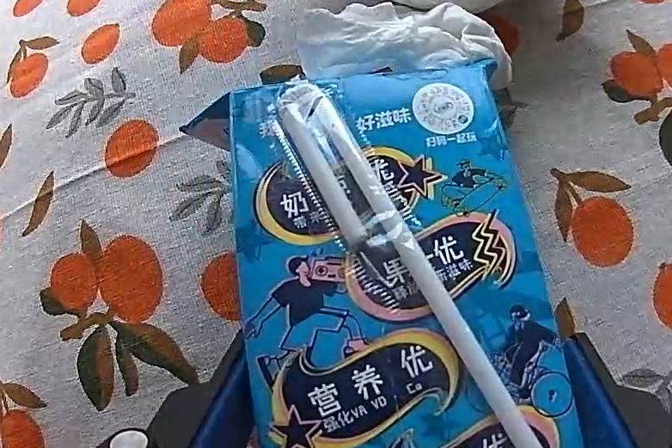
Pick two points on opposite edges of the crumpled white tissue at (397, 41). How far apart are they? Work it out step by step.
True size ≈ 5.8 cm
Edge pixels: (294, 36), (505, 48)
Apparent size = √((505 - 294)² + (48 - 36)²) = 211 px
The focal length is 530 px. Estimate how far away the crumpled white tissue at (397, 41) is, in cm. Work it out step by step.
Distance = focal length × true size / apparent size = 530 × 5.8 / 211 = 14.6 cm
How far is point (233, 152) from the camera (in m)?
0.112
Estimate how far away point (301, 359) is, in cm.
9.7
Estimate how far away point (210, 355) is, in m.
0.144
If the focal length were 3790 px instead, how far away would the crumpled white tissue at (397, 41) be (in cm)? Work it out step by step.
Distance = focal length × true size / apparent size = 3790 × 5.8 / 211 = 104.2 cm
